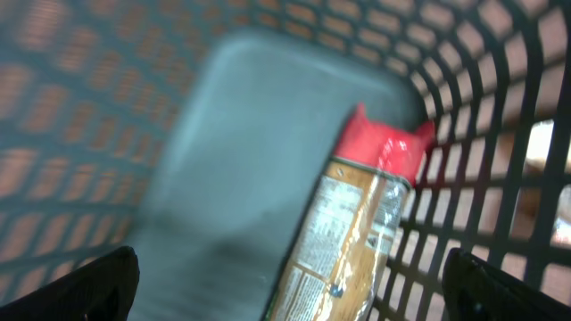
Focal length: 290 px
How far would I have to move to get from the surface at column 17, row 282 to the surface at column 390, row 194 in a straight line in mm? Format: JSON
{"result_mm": 261}
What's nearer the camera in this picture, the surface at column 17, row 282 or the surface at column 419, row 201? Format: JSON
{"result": "surface at column 17, row 282"}
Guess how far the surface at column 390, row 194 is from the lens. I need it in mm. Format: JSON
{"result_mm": 240}
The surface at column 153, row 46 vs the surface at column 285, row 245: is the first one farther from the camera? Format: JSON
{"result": false}
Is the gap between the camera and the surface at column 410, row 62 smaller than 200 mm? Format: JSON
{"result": false}
